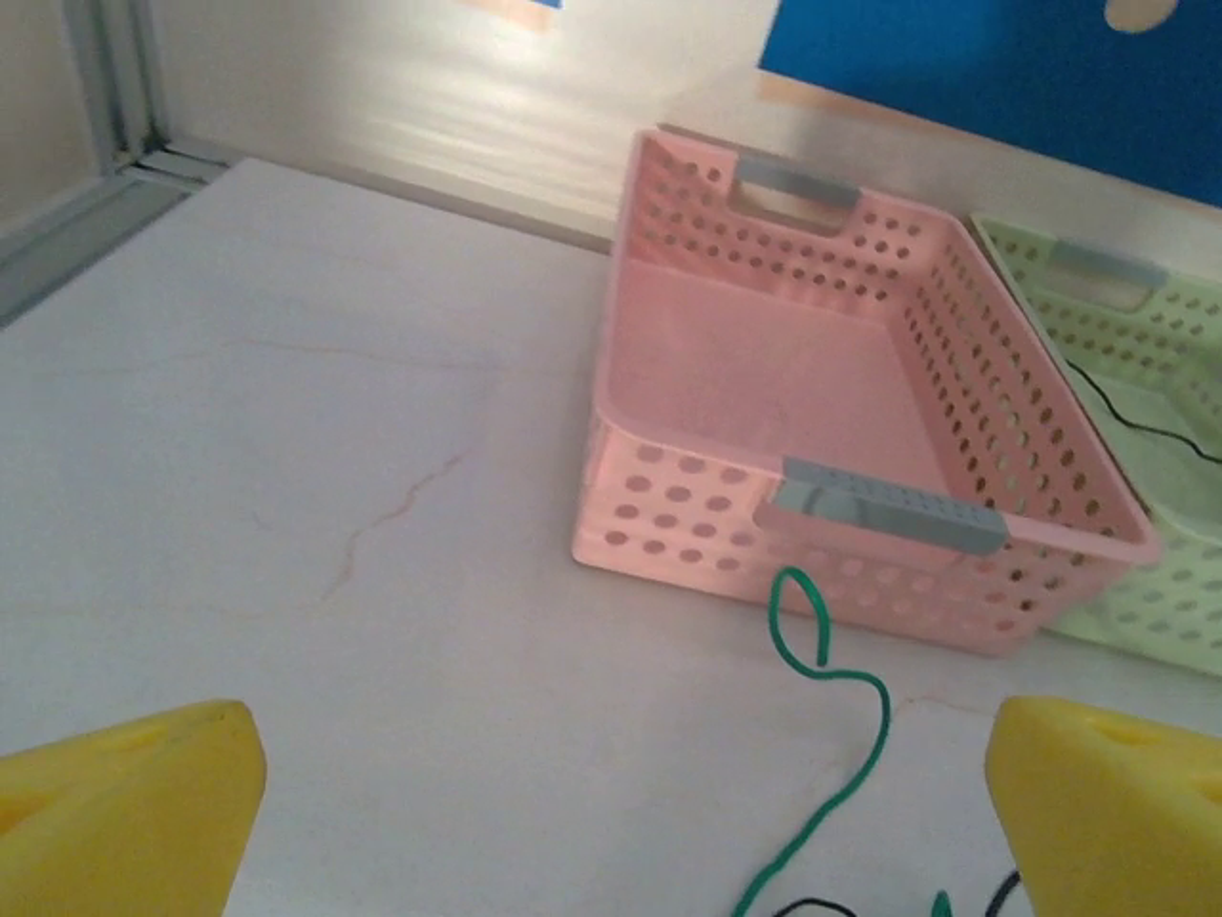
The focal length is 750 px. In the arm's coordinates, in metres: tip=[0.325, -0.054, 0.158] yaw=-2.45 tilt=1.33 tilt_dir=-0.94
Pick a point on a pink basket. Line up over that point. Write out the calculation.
Pink basket: at (842, 405)
Where the gripper would land: below the image
Offset right in the image ≈ 0.164 m
Offset up in the image ≈ 0.295 m
Image right, in the arm's axes = (cos(yaw), sin(yaw)) = (cos(-2.45), sin(-2.45)) = (-0.770, -0.638)
Image up, in the arm's axes = (-sin(yaw), cos(yaw)) = (0.638, -0.770)
Move = offset right × image right + offset up × image up = 0.164 × (-0.770, -0.638) + 0.295 × (0.638, -0.770) = (0.062, -0.332) m
Goal = tip + move = (0.325, -0.054) + (0.062, -0.332) = (0.387, -0.386) m
Distance to move = √(0.062² + (-0.332)²) = 0.338 m
Lined up already (within 0.02 m)? 0.338 ≥ 0.02, so no
